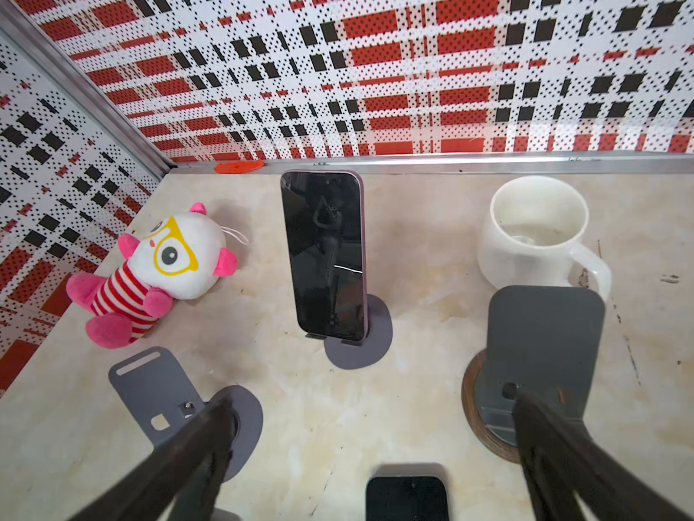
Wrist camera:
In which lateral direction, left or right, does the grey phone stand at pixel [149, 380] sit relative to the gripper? It's left for the grey phone stand at pixel [149, 380].
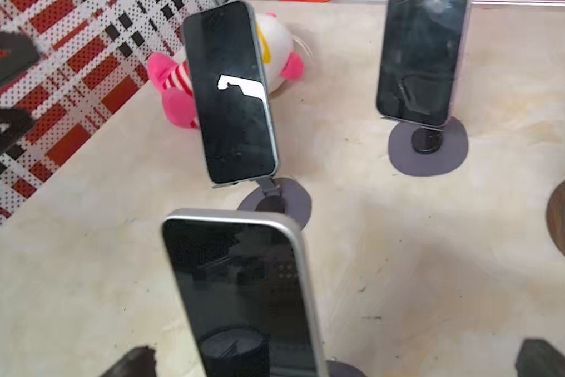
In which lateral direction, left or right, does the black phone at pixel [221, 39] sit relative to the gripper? It's left for the black phone at pixel [221, 39].
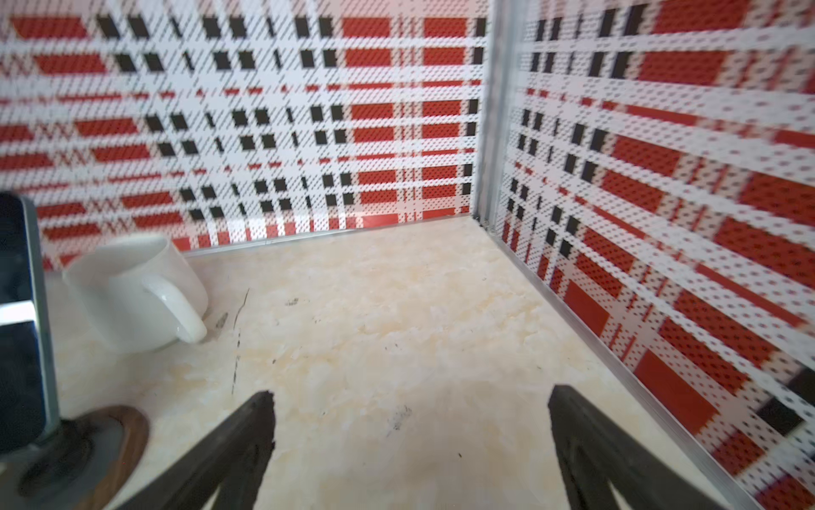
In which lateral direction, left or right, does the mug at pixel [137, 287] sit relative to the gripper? It's left for the mug at pixel [137, 287].
